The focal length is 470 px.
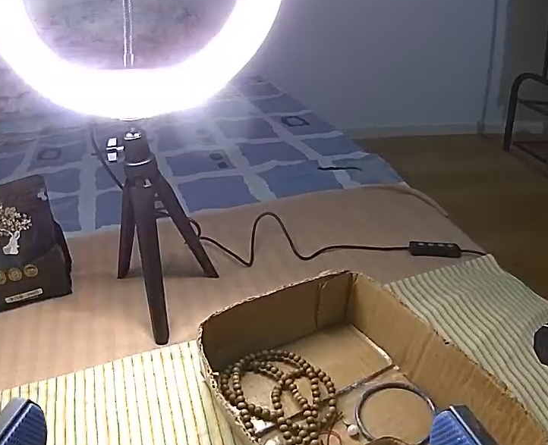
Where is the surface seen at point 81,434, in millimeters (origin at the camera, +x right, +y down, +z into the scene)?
(-154, 169, 326)

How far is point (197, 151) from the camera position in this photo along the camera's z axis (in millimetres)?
916

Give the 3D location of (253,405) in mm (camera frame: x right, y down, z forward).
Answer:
(-15, 141, 342)

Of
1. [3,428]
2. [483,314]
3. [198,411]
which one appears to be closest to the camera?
[3,428]

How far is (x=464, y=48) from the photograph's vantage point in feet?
6.065

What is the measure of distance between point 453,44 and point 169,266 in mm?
1773

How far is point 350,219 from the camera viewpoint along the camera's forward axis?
0.642m

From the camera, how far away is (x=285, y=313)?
1.336 feet

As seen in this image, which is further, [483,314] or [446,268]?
[446,268]

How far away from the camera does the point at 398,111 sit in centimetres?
190.5

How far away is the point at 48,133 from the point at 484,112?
6.079 feet

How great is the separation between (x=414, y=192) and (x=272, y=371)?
17.64 inches

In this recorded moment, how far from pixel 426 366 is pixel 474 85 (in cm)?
192.8

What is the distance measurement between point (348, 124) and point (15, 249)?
1.591m

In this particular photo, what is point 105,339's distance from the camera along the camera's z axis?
1.414 ft

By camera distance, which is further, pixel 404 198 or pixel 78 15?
pixel 78 15

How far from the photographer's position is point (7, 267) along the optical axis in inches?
17.55

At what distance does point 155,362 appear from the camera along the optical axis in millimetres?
399

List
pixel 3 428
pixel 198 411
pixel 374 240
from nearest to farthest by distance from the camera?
1. pixel 3 428
2. pixel 198 411
3. pixel 374 240

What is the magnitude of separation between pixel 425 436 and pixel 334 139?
2.427ft

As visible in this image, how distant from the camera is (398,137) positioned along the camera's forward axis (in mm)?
1938

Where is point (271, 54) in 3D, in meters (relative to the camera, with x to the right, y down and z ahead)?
(-0.002, -0.614, 1.630)

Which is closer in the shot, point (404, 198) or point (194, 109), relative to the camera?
point (404, 198)
